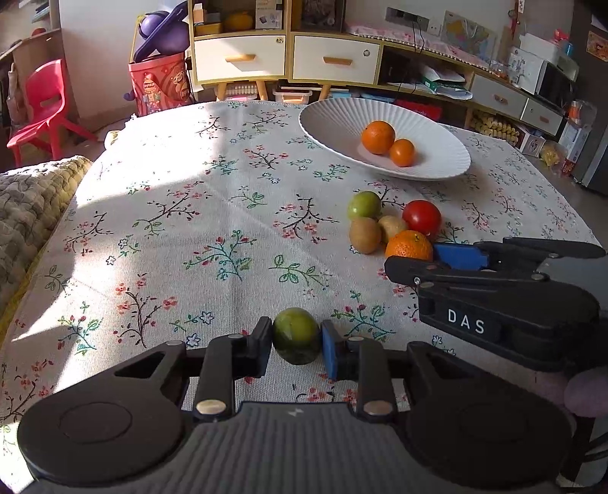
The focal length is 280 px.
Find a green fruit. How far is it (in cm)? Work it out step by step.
Location: (296, 333)
Edges: (297, 307), (297, 364)
Apparent size = 364 - 307 = 57 px
Physical size ≈ 3.0 cm
Depth = focal length * physical size / apparent size = 280 * 3.0 / 57 = 14.7 cm
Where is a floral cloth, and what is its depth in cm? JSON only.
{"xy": [209, 220], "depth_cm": 23.2}
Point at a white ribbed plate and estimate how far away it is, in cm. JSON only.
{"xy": [336, 122], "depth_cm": 33.2}
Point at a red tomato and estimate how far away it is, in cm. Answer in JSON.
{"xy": [423, 217], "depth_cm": 21.8}
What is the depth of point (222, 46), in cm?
83.9
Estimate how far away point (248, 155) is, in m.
0.309
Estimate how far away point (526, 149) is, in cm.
126.1
